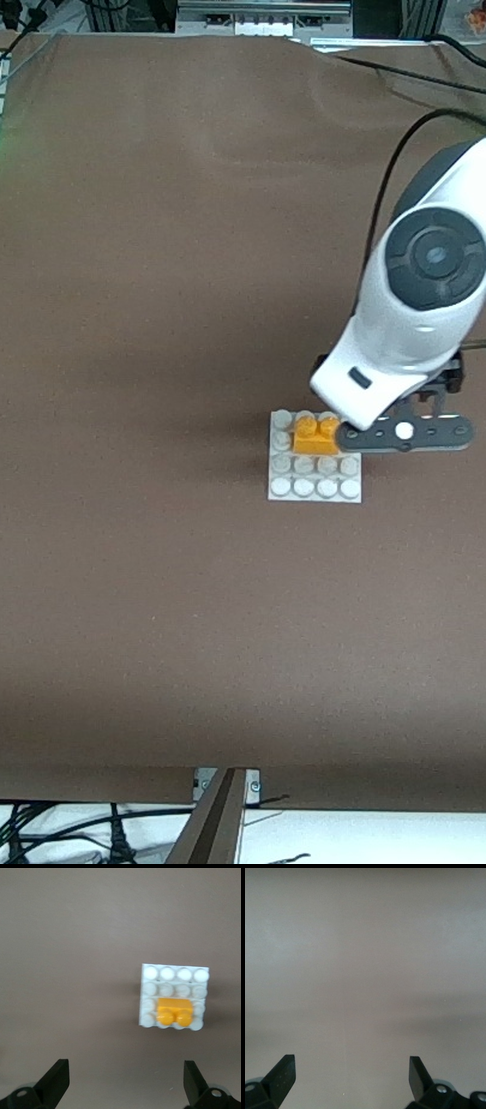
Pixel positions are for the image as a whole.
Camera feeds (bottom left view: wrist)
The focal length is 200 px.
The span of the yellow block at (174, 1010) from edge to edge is 6 cm.
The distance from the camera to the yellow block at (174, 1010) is 35 cm.
